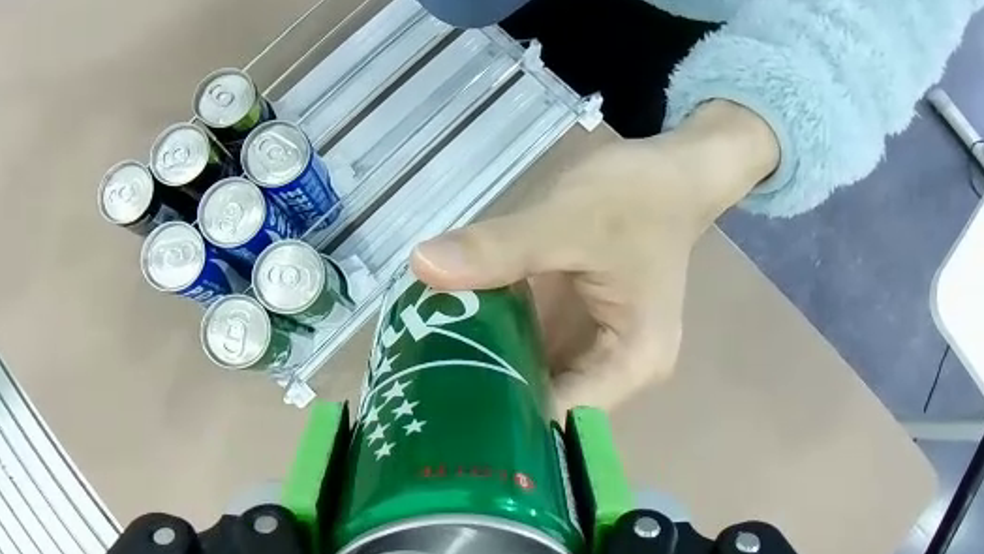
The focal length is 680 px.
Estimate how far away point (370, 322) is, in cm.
58.2
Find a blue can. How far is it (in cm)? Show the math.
Position in the image: (241, 222)
Edges: (209, 190), (266, 247)
Size in pixels = √((266 − 209)² + (247 − 190)²) = 81 px
True size ≈ 6.0 cm
Distance from the camera = focal length × true size ÷ size in pixels = 680 × 6.0 ÷ 81 = 50.4 cm
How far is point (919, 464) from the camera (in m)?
0.532
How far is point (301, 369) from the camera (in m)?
0.556
